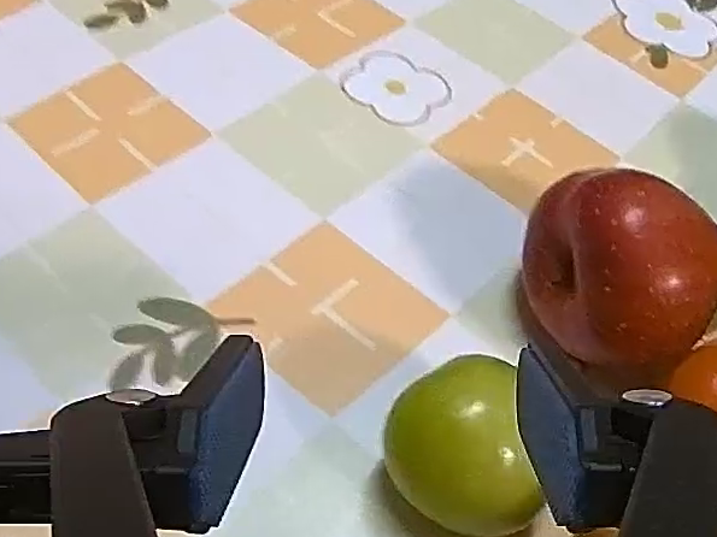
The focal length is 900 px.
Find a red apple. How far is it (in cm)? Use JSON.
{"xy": [621, 253], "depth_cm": 24.5}
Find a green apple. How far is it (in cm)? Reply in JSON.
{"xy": [453, 454], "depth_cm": 21.3}
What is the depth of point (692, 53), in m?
0.415
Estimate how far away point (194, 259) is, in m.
0.288
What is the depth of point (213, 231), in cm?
29.7
